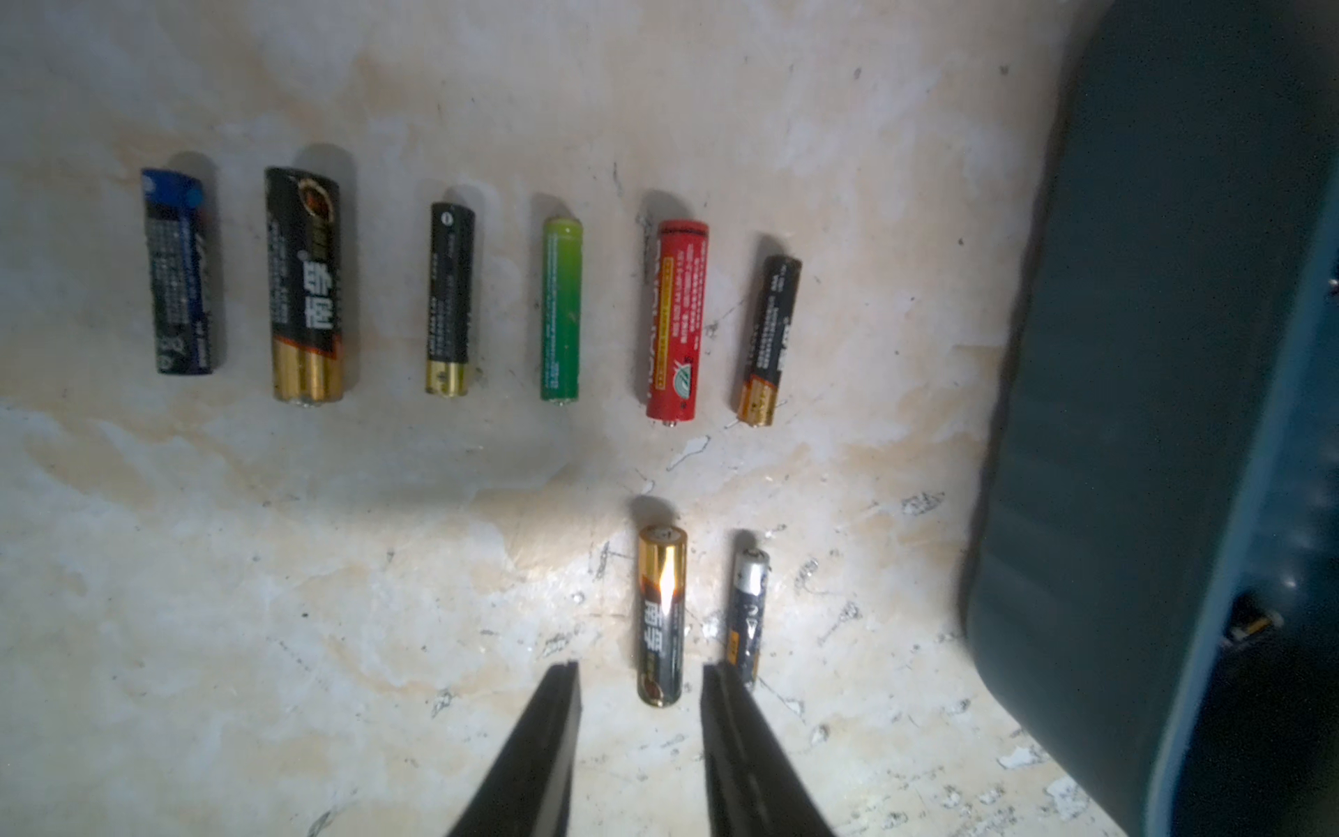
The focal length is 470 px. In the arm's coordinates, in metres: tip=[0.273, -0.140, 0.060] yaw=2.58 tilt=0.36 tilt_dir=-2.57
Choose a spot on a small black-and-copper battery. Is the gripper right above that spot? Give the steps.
Small black-and-copper battery: pixel (662, 545)
Where the gripper would land: (628, 574)
Gap right in the picture ≈ 0.009 m
Gap up in the picture ≈ 0.013 m
Picture right, in the arm's axes = (cos(yaw), sin(yaw)) = (cos(2.58), sin(2.58)) = (-0.846, 0.533)
Picture up, in the arm's axes = (-sin(yaw), cos(yaw)) = (-0.533, -0.846)
Move = gap right × picture right + gap up × picture up = 0.009 × (-0.846, 0.533) + 0.013 × (-0.533, -0.846) = (-0.015, -0.006) m
Target = tip + move = (0.273, -0.140) + (-0.015, -0.006) = (0.258, -0.146) m
Length of the move = √((-0.015)² + (-0.006)²) = 0.016 m
Lined up (within 0.02 m)? 0.016 < 0.02, so yes
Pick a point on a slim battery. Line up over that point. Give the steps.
Slim battery: pixel (174, 193)
Where the gripper would land: (628, 574)
Gap right in the picture ≈ -0.100 m
Gap up in the picture ≈ 0.095 m
Picture right, in the arm's axes = (cos(yaw), sin(yaw)) = (cos(2.58), sin(2.58)) = (-0.846, 0.533)
Picture up, in the arm's axes = (-sin(yaw), cos(yaw)) = (-0.533, -0.846)
Move = gap right × picture right + gap up × picture up = -0.100 × (-0.846, 0.533) + 0.095 × (-0.533, -0.846) = (0.034, -0.134) m
Target = tip + move = (0.273, -0.140) + (0.034, -0.134) = (0.307, -0.274) m
Length of the move = √(0.034² + (-0.134)²) = 0.138 m
Lined up before the move (within 0.02 m)? 0.138 ≥ 0.02, so no
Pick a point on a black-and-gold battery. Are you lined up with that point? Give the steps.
Black-and-gold battery: pixel (453, 219)
Where the gripper would land: (628, 574)
Gap right in the picture ≈ -0.042 m
Gap up in the picture ≈ 0.092 m
Picture right, in the arm's axes = (cos(yaw), sin(yaw)) = (cos(2.58), sin(2.58)) = (-0.846, 0.533)
Picture up, in the arm's axes = (-sin(yaw), cos(yaw)) = (-0.533, -0.846)
Move = gap right × picture right + gap up × picture up = -0.042 × (-0.846, 0.533) + 0.092 × (-0.533, -0.846) = (-0.014, -0.100) m
Target = tip + move = (0.273, -0.140) + (-0.014, -0.100) = (0.259, -0.240) m
Length of the move = √((-0.014)² + (-0.100)²) = 0.101 m
Lined up (within 0.02 m)? 0.101 ≥ 0.02, so no
